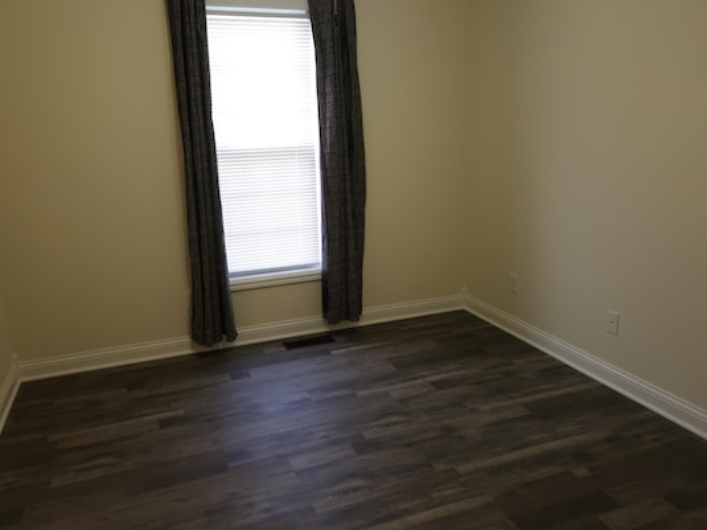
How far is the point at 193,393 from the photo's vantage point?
2.90 metres

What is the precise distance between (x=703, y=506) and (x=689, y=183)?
4.33 ft

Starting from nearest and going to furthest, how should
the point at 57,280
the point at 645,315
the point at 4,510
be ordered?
the point at 4,510, the point at 645,315, the point at 57,280

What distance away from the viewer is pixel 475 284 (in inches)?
158

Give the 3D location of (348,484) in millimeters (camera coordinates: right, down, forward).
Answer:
(-22, 889, 2111)

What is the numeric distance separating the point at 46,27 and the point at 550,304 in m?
3.31

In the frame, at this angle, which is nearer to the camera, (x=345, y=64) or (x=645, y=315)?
(x=645, y=315)

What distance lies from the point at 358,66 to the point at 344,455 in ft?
8.01

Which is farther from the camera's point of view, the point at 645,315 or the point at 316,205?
the point at 316,205

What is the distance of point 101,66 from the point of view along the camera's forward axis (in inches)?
115

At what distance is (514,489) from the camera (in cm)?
205

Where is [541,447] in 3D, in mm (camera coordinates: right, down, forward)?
(836, 812, 2322)

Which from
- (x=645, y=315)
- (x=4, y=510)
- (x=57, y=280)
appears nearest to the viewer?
(x=4, y=510)

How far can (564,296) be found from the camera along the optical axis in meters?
3.12

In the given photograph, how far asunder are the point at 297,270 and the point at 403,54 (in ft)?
5.44

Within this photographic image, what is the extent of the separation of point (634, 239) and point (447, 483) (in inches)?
59.8

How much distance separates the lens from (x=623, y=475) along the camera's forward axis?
6.96 ft

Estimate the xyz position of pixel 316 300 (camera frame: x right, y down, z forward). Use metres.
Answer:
(-0.27, 0.26, 3.71)

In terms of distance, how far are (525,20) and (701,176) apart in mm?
1509

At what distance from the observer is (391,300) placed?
12.9 feet

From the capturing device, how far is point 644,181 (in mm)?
2503

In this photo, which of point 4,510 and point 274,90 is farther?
point 274,90

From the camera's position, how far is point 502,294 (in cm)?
369
